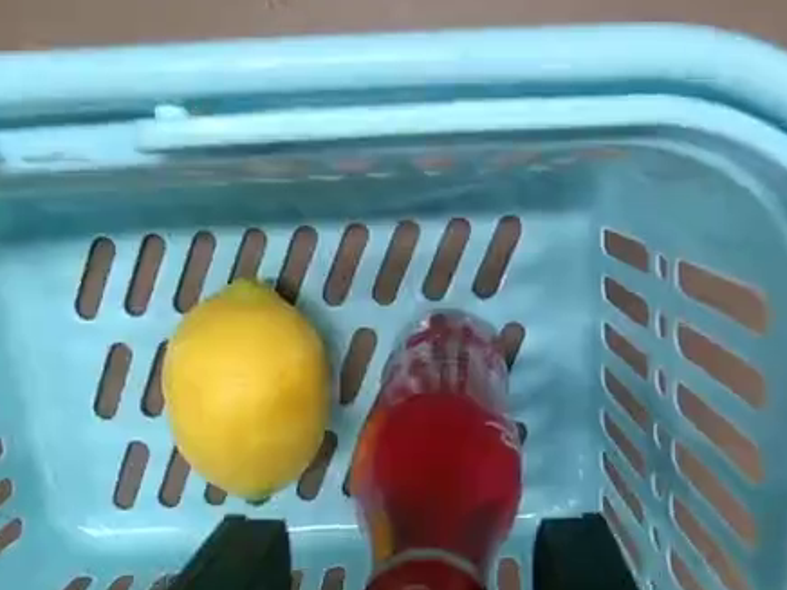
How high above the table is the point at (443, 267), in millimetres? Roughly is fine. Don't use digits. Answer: zero millimetres
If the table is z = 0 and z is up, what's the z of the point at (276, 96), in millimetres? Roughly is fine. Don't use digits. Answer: one hundred seventy-seven millimetres
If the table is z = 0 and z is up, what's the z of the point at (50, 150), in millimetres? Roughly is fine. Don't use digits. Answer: one hundred sixty-eight millimetres
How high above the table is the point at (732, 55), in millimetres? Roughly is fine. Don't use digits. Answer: one hundred seventy-five millimetres
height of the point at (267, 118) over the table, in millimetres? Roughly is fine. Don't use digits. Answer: one hundred seventy-six millimetres
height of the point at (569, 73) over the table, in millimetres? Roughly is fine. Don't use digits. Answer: one hundred seventy-five millimetres
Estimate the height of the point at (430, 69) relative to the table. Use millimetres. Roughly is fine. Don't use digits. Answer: one hundred seventy-seven millimetres
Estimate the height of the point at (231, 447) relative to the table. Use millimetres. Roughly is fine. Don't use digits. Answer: sixty millimetres
